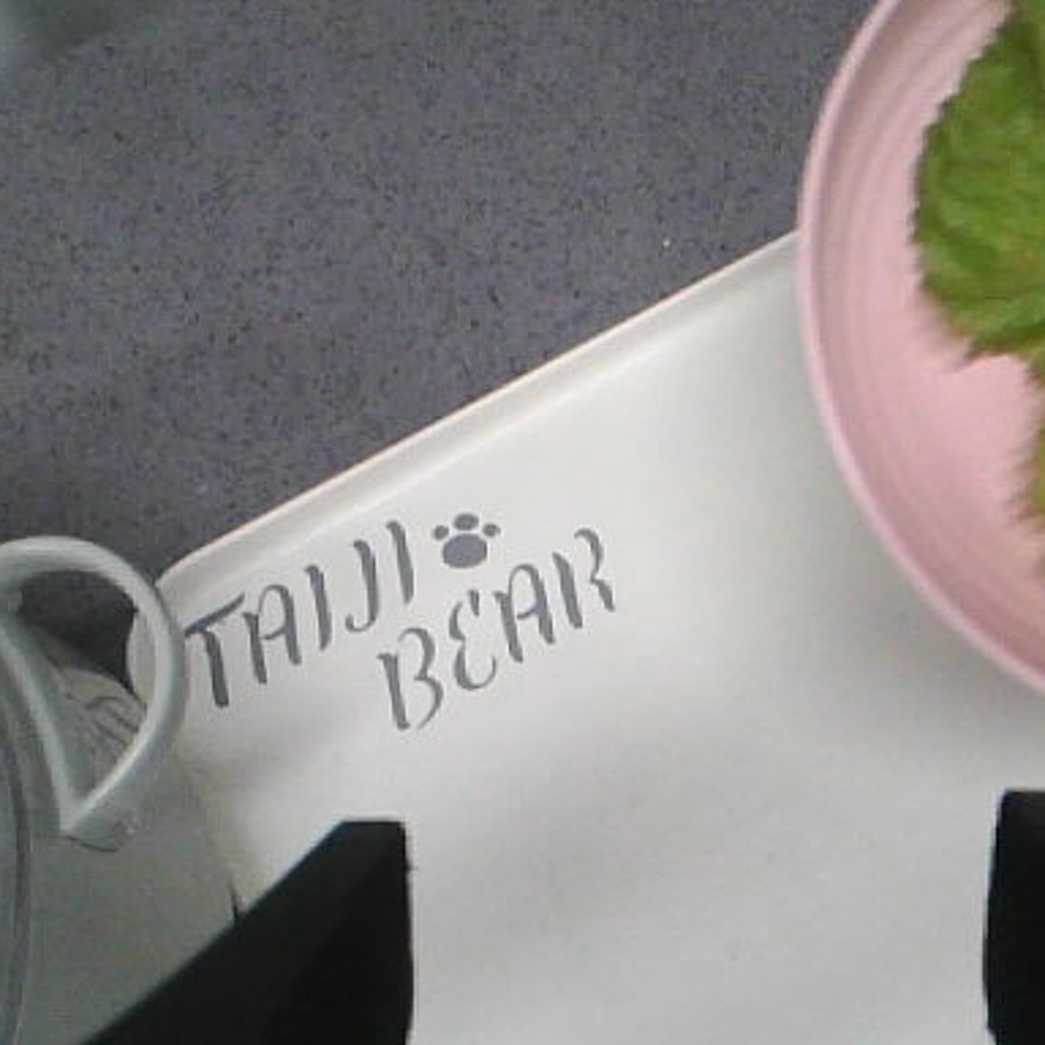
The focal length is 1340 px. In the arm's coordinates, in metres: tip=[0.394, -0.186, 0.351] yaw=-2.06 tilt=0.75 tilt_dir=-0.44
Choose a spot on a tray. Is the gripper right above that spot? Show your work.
Tray: at (600, 638)
Going straight down, the gripper lands at: (713, 1014)
Gap right in the picture ≈ -0.035 m
Gap up in the picture ≈ 0.110 m
Picture right, in the arm's axes = (cos(yaw), sin(yaw)) = (cos(-2.06), sin(-2.06)) = (-0.470, -0.883)
Picture up, in the arm's axes = (-sin(yaw), cos(yaw)) = (0.883, -0.470)
Move = gap right × picture right + gap up × picture up = -0.035 × (-0.470, -0.883) + 0.110 × (0.883, -0.470) = (0.114, -0.021) m
Target = tip + move = (0.394, -0.186) + (0.114, -0.021) = (0.508, -0.207) m
Length of the move = √(0.114² + (-0.021)²) = 0.116 m
Lined up (within 0.02 m)? 0.116 ≥ 0.02, so no
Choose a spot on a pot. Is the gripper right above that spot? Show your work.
Pot: at (36, 869)
Going straight down, the gripper lands at: (713, 1014)
Gap right in the picture ≈ -0.134 m
Gap up in the picture ≈ 0.024 m
Picture right, in the arm's axes = (cos(yaw), sin(yaw)) = (cos(-2.06), sin(-2.06)) = (-0.470, -0.883)
Picture up, in the arm's axes = (-sin(yaw), cos(yaw)) = (0.883, -0.470)
Move = gap right × picture right + gap up × picture up = -0.134 × (-0.470, -0.883) + 0.024 × (0.883, -0.470) = (0.084, 0.107) m
Target = tip + move = (0.394, -0.186) + (0.084, 0.107) = (0.478, -0.079) m
Length of the move = √(0.084² + 0.107²) = 0.136 m
Lined up (within 0.02 m)? 0.136 ≥ 0.02, so no
